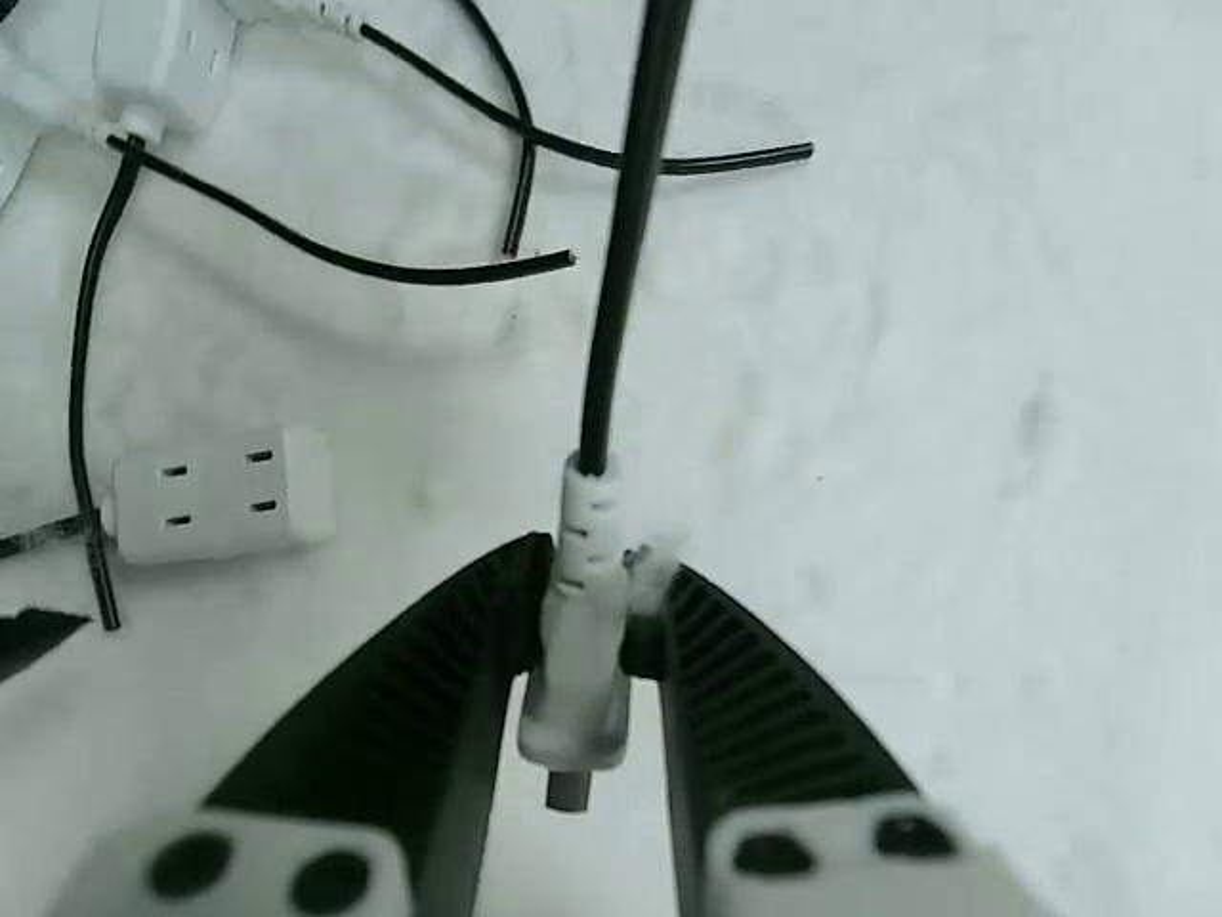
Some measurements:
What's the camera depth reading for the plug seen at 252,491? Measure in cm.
The plug seen at 252,491 sits about 20.6 centimetres away.
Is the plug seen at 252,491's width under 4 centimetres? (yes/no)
yes
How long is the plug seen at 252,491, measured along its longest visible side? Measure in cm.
Estimated 5.6 centimetres.
